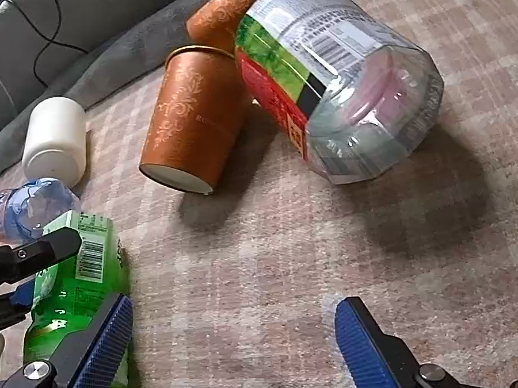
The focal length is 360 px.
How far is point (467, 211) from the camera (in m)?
0.14
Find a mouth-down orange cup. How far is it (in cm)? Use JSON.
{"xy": [198, 116], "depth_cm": 21.1}
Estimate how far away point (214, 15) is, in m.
0.27
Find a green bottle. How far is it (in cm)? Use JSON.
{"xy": [70, 291], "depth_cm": 19.4}
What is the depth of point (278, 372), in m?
0.16
